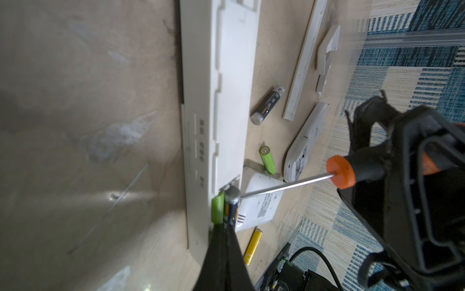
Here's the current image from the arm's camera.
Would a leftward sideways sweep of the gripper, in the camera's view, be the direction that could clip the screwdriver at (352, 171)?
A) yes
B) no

B)

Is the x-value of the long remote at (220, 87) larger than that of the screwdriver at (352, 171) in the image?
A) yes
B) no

B)

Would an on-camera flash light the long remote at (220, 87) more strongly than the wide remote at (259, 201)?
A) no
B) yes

B)

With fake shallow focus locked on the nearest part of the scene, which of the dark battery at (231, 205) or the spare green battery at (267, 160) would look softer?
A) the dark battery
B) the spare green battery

B)

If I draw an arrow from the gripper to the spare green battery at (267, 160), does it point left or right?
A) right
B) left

A)

